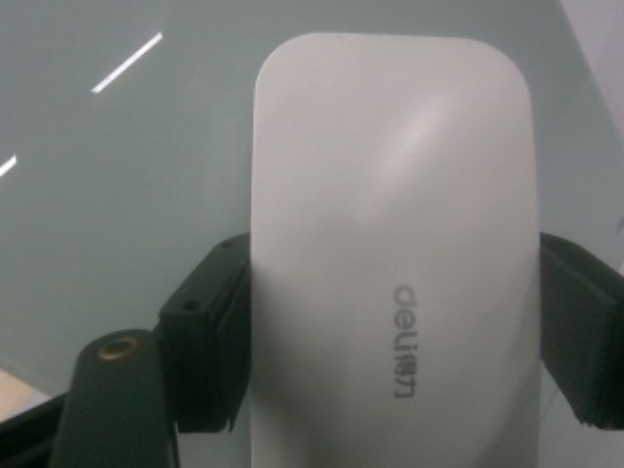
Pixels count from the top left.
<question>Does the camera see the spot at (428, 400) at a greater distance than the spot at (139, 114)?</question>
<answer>Nope.</answer>
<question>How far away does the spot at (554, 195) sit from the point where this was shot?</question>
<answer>0.171 m.</answer>
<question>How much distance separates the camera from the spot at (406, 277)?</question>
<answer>0.079 m.</answer>
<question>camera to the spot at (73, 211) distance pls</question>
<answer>0.099 m.</answer>
